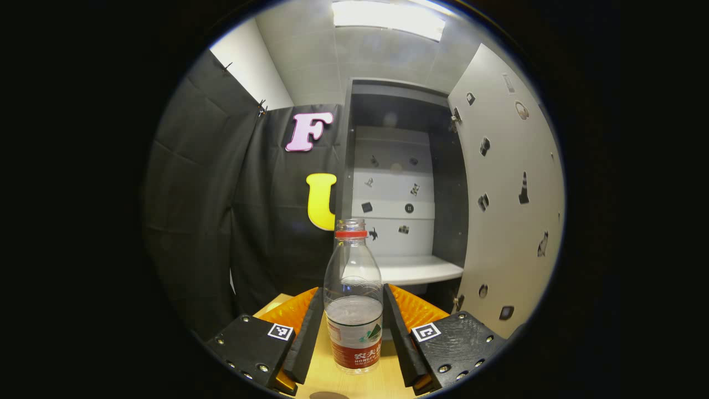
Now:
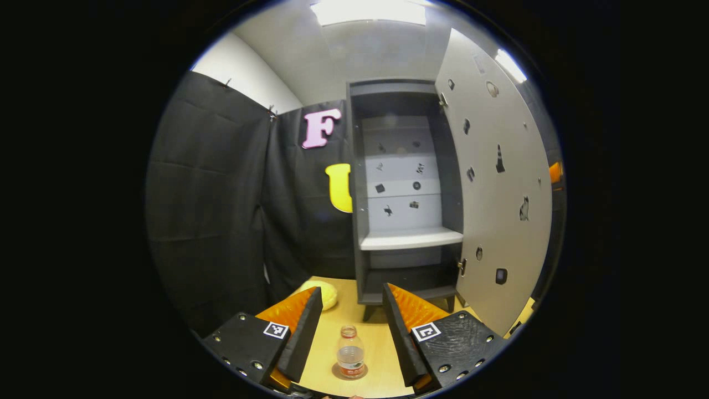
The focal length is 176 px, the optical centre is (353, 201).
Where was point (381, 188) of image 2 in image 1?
[368, 207]
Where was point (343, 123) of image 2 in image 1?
[333, 129]
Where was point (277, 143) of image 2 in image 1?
[260, 142]
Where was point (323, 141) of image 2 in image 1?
[309, 145]
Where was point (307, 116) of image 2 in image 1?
[296, 116]
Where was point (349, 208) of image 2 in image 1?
[328, 225]
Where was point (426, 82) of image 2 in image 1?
[438, 93]
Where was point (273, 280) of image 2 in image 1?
[239, 291]
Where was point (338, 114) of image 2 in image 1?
[330, 118]
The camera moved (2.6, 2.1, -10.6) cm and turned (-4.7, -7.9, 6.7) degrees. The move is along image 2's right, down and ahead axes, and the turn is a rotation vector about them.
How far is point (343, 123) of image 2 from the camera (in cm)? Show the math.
Match in image 1: (333, 129)
Lens distortion: too large to triangulate
Depth by eye ≈ 106.4 cm
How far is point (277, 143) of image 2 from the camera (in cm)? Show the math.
Match in image 1: (260, 142)
Lens distortion: too large to triangulate
Depth by eye ≈ 115.7 cm
